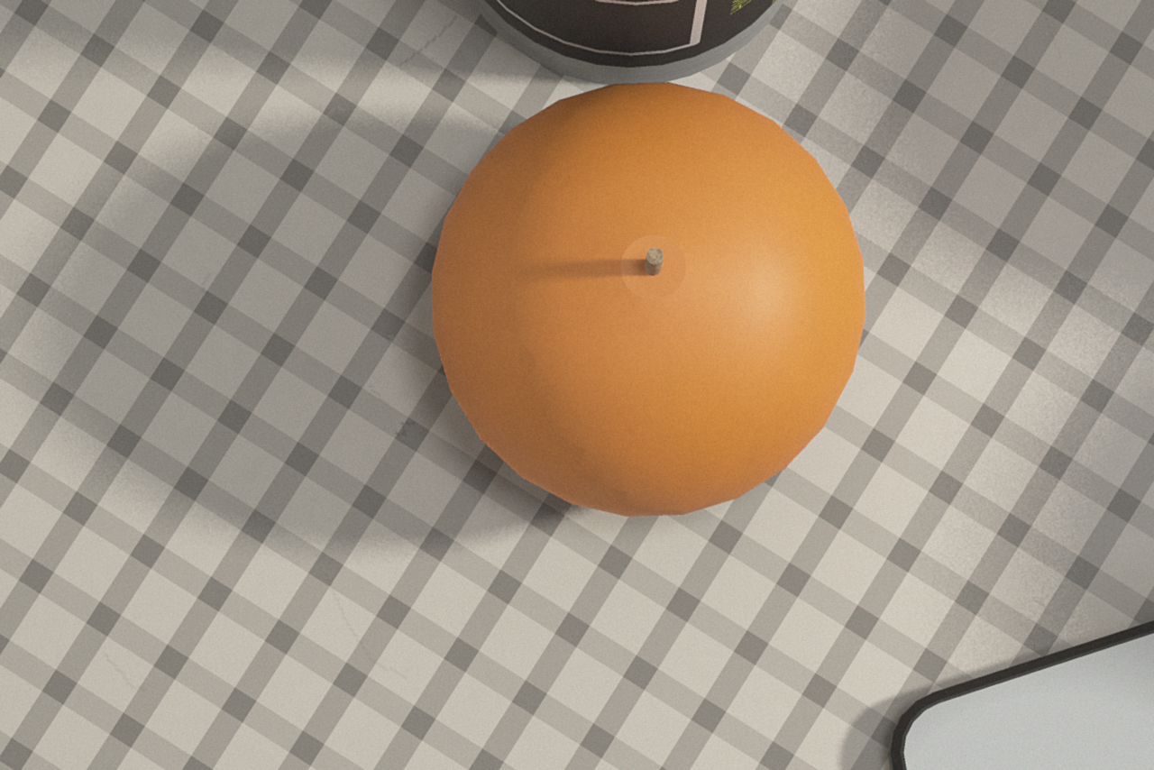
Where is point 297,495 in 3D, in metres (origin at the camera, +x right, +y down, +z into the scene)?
(-0.045, 0.018, 0.682)

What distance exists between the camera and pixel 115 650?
67.8 cm

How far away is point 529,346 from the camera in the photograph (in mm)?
629

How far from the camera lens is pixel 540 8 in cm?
65.1

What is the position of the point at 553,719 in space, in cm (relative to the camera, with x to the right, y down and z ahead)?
(-0.4, 5.3, 67.8)

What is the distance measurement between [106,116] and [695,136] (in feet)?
0.358

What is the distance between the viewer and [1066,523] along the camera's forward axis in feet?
2.239

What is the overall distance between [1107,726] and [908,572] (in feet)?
0.131

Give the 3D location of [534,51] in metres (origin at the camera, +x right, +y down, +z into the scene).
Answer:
(-0.007, -0.053, 0.685)

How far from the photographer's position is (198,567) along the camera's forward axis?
0.680 metres

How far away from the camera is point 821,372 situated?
0.638 m

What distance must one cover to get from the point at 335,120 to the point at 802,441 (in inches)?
3.91

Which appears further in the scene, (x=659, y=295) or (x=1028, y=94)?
(x=1028, y=94)

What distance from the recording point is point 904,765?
0.669 m

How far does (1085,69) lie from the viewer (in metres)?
0.692

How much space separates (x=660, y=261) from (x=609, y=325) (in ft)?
0.051

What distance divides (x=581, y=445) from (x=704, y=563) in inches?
2.18

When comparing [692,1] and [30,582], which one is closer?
[692,1]

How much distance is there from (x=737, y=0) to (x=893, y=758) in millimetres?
122

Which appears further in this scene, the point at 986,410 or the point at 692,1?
the point at 986,410

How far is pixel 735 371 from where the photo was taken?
0.628 metres
